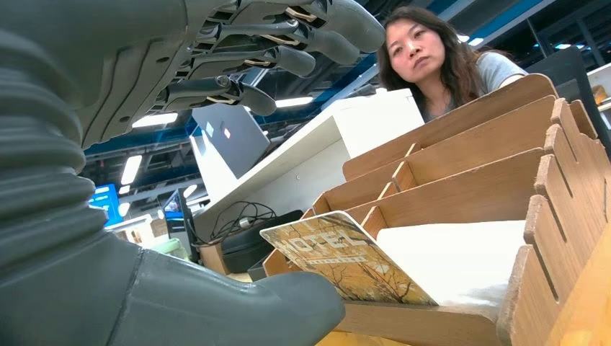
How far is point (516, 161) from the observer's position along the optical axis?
0.432 ft

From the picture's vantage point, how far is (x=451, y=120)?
0.206 meters

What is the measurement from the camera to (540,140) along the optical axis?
158mm

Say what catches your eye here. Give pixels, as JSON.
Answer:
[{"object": "key card printed HOTEL", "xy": [346, 263]}]

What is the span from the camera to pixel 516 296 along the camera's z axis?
81mm

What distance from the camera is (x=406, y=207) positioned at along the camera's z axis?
0.176 meters
